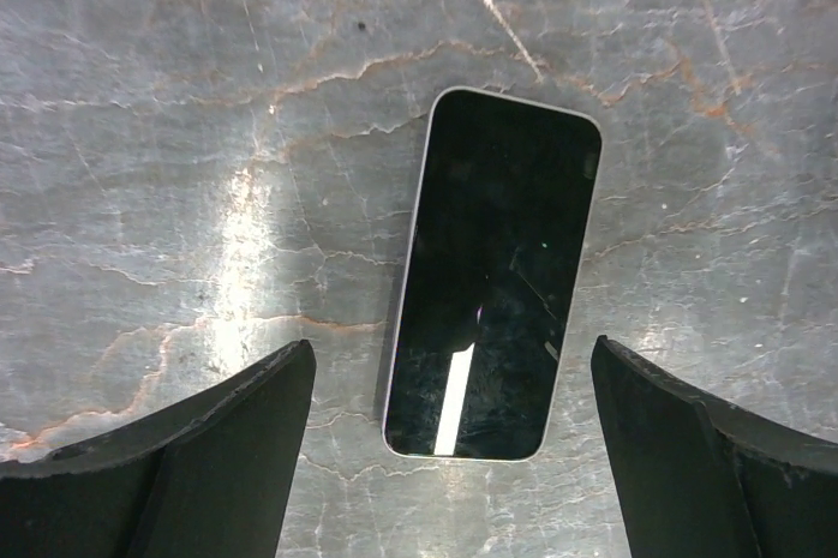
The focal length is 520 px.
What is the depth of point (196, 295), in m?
0.193
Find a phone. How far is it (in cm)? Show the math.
Pixel: (513, 149)
Opposite edges: (460, 458), (521, 99)
Size in the image = sqrt((521 - 460)^2 + (458 - 99)^2) = 364 px
Actual size: about 14.9 cm
Depth = focal length * actual size / size in the image = 520 * 14.9 / 364 = 21.3 cm
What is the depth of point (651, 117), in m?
0.215
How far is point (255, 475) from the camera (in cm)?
10.5
